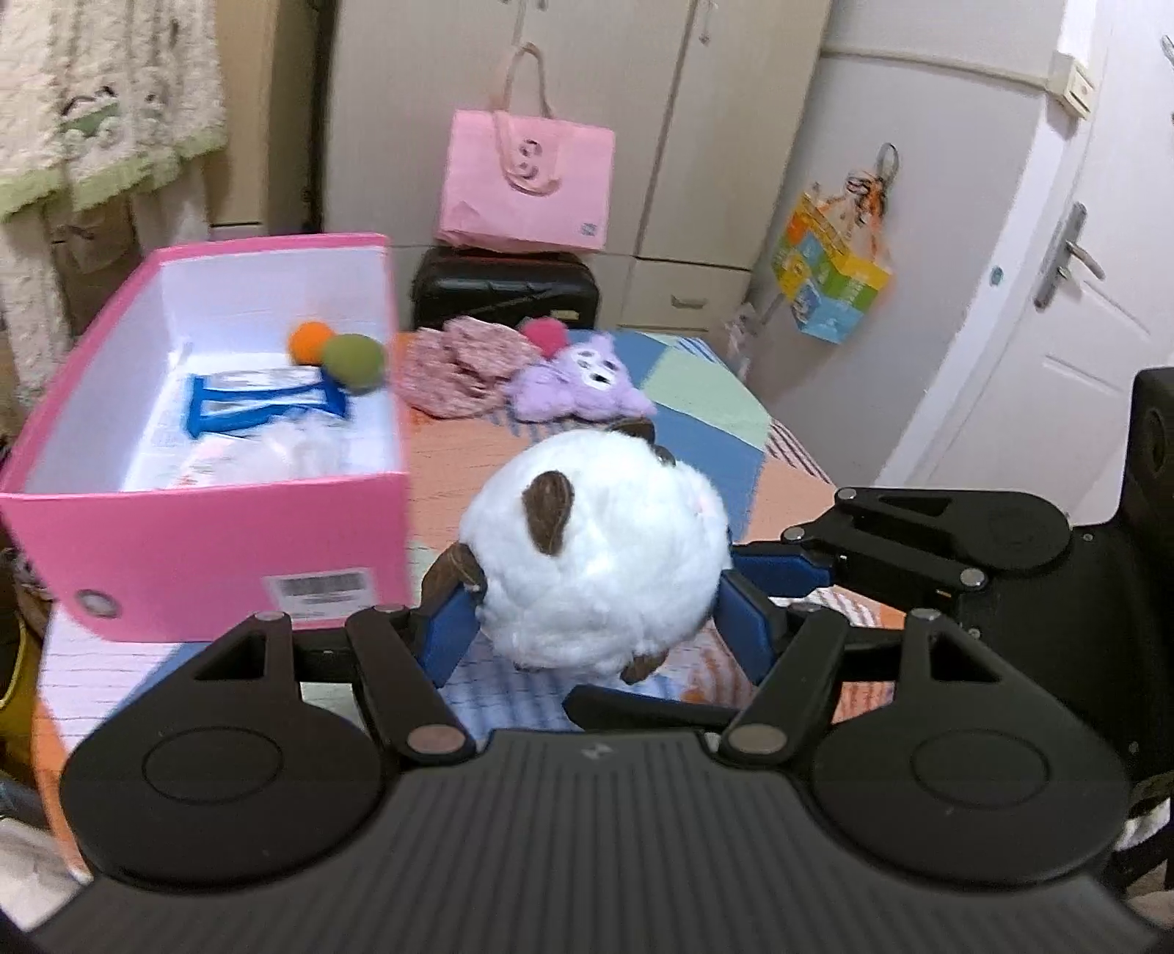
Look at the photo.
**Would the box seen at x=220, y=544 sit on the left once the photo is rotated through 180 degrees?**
no

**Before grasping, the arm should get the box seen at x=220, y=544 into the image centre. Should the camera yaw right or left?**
left

